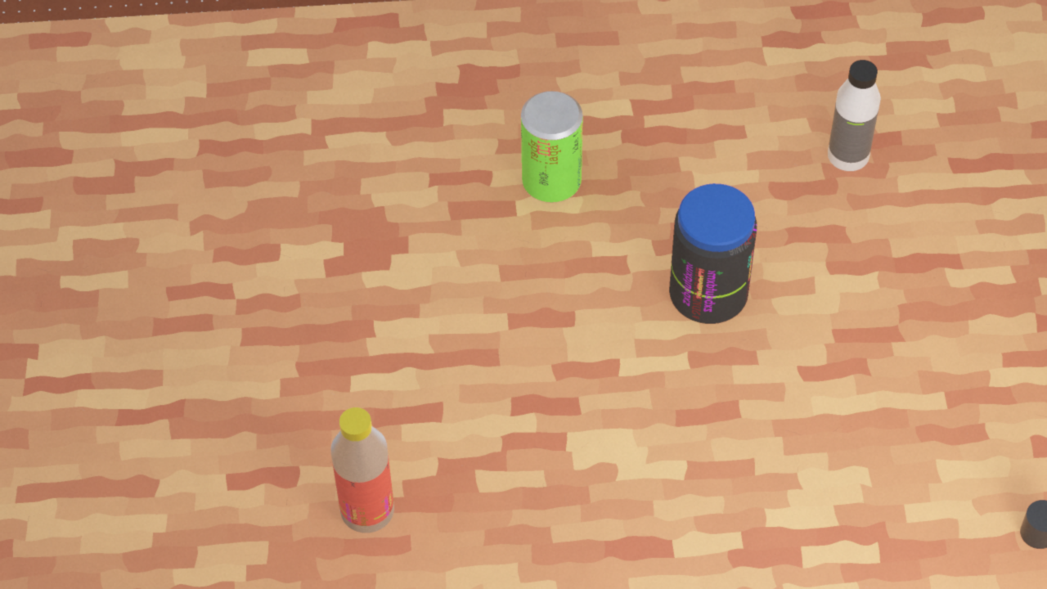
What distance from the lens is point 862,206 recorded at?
252.4cm

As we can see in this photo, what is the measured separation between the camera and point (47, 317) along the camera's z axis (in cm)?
245.2

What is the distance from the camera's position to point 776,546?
2292mm

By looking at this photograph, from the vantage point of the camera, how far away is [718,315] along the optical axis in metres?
2.420

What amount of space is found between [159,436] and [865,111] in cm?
82.6

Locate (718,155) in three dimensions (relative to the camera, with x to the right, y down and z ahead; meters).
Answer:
(0.218, -0.155, 2.564)

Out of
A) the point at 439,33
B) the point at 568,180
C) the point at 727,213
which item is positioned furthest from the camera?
the point at 439,33

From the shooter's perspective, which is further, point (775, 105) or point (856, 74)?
point (775, 105)

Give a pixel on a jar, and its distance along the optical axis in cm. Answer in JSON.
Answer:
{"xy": [712, 254], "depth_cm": 233.0}

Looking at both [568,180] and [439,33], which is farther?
[439,33]

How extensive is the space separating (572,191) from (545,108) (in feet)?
0.385

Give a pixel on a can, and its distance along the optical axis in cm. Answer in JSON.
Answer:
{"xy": [551, 146], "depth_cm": 244.1}

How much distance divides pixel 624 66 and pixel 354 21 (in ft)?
1.055

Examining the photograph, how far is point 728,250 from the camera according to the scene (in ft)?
7.645

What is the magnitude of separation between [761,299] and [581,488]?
11.89 inches

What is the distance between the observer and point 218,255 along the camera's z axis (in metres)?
2.495

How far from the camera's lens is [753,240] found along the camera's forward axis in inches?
92.32

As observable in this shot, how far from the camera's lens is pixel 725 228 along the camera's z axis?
7.633 feet

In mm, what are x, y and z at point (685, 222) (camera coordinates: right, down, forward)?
(165, -74, 2332)
